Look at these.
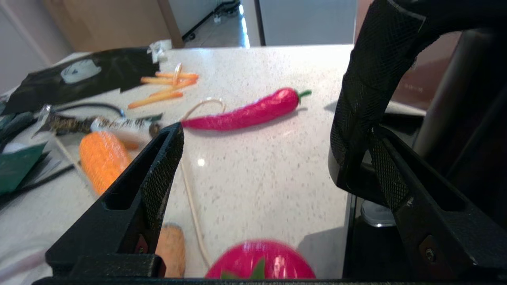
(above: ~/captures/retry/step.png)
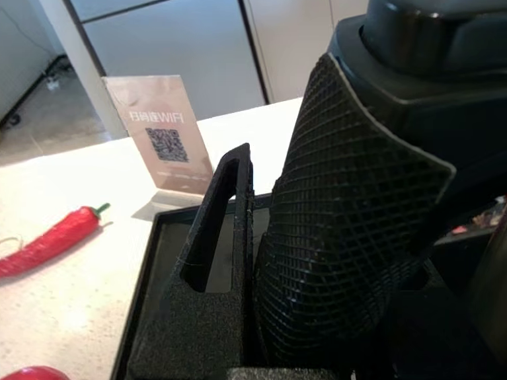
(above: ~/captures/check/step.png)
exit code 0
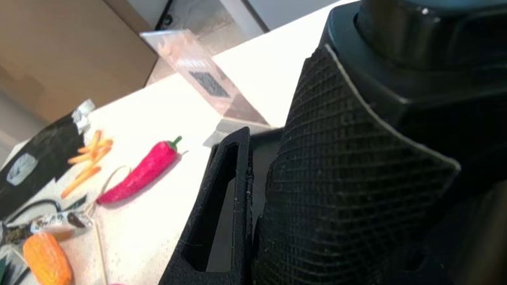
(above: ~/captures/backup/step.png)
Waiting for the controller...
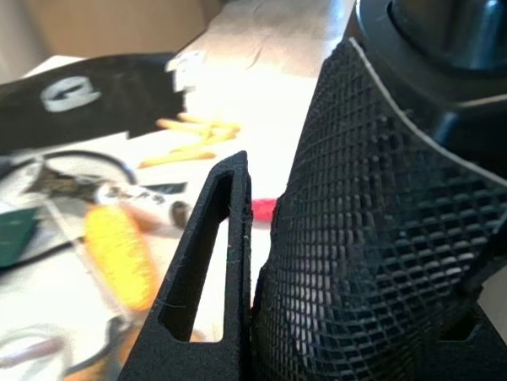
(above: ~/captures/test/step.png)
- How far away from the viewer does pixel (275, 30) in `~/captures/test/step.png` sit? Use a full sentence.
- Pixel (275, 30) in `~/captures/test/step.png` is at a depth of 286.7 cm.
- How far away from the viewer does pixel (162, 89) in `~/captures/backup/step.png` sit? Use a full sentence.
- Relative to the camera, pixel (162, 89) in `~/captures/backup/step.png` sits at a depth of 75.5 cm.
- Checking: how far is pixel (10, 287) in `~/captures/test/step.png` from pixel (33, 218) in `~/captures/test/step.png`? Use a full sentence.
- Pixel (33, 218) in `~/captures/test/step.png` lies at a distance from pixel (10, 287) in `~/captures/test/step.png` of about 8.1 cm.
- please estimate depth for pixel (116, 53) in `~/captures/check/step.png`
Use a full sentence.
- From the lens, pixel (116, 53) in `~/captures/check/step.png` is about 180.7 cm away.
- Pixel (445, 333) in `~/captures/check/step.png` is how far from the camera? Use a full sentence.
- Measured from the camera, pixel (445, 333) in `~/captures/check/step.png` is 7.8 cm away.
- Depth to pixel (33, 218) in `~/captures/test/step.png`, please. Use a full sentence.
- The z-distance from the camera to pixel (33, 218) in `~/captures/test/step.png` is 57.7 cm.
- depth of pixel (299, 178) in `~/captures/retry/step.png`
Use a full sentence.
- In camera coordinates, pixel (299, 178) in `~/captures/retry/step.png` has a depth of 26.9 cm.
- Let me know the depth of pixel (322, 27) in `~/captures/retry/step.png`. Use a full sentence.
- From the lens, pixel (322, 27) in `~/captures/retry/step.png` is about 157.5 cm away.
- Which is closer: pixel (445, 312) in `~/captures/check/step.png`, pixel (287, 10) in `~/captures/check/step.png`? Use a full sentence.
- Of pixel (445, 312) in `~/captures/check/step.png` and pixel (287, 10) in `~/captures/check/step.png`, the lower depth value goes to pixel (445, 312) in `~/captures/check/step.png`.
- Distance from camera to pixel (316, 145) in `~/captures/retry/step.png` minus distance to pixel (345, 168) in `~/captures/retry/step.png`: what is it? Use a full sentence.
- Relative to the camera, pixel (316, 145) in `~/captures/retry/step.png` is deeper than pixel (345, 168) in `~/captures/retry/step.png` by 14.5 cm.
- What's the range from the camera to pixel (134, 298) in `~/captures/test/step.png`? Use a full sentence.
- The distance from the camera to pixel (134, 298) in `~/captures/test/step.png` is 45.8 cm.
